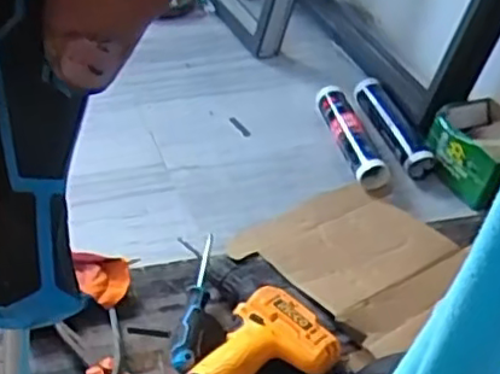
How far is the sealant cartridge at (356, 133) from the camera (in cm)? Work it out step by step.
Edge pixels: (325, 87), (380, 189)
True size ≈ 18.4 cm
Apparent size = √((380 - 325)² + (189 - 87)²) = 116 px
Focal length ≈ 730 px
Distance from the camera = focal length × true size / apparent size = 730 × 18.4 / 116 = 115.8 cm
